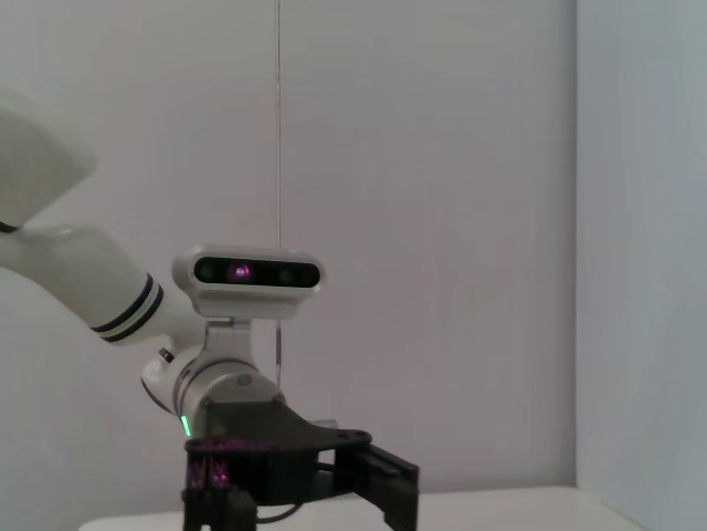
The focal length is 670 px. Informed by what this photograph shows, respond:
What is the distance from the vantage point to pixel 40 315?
754mm

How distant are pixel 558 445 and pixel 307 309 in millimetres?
348

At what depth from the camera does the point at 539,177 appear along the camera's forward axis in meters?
0.814

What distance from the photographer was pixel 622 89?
28.96 inches

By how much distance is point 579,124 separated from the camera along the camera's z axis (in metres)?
0.805

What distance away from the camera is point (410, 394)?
804mm

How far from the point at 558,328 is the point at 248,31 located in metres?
0.507

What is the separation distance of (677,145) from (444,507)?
1.437 ft

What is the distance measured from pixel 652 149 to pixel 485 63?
224 mm

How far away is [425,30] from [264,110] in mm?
213

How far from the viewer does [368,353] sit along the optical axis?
79.6cm

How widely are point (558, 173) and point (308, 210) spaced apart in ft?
1.006

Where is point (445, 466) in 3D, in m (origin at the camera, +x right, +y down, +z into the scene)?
(0.102, 0.239, 0.810)

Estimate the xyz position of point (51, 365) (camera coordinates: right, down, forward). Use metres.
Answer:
(-0.348, 0.109, 0.758)

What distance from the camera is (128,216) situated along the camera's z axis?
756 millimetres

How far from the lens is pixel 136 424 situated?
770 millimetres

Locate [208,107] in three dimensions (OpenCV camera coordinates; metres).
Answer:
(-0.173, -0.182, 0.763)

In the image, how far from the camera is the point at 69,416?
0.762m
